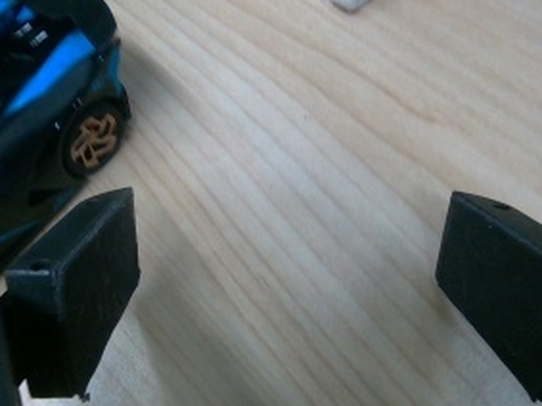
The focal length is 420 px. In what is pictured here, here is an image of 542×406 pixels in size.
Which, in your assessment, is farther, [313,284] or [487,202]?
[313,284]

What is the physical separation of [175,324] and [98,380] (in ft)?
0.070

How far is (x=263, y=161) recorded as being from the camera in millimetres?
124

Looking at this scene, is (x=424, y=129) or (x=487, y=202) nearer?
(x=487, y=202)

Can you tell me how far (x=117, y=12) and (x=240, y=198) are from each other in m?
0.096

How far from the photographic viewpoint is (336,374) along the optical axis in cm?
9.7

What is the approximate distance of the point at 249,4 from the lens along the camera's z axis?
157mm

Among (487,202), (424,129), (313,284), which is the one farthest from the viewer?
(424,129)

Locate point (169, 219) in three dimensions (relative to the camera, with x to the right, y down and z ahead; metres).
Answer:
(-0.028, 0.005, 0.115)

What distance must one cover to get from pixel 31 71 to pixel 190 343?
8.0 cm

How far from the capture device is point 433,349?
0.328ft

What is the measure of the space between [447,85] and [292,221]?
0.234 ft

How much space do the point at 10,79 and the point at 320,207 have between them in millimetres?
87

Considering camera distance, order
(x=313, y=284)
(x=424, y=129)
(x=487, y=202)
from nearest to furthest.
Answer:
(x=487, y=202) < (x=313, y=284) < (x=424, y=129)

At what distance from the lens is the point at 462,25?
0.499 ft

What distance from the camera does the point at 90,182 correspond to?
0.395ft

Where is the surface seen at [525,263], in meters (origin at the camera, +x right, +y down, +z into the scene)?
(0.041, 0.010, 0.070)

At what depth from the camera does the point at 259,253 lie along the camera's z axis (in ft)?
0.362

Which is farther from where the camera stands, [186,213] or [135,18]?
[135,18]

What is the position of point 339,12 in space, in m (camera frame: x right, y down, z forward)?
(0.025, -0.071, 0.155)

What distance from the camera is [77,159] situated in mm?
113

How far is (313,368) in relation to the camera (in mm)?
98

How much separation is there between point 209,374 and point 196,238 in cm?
3.5
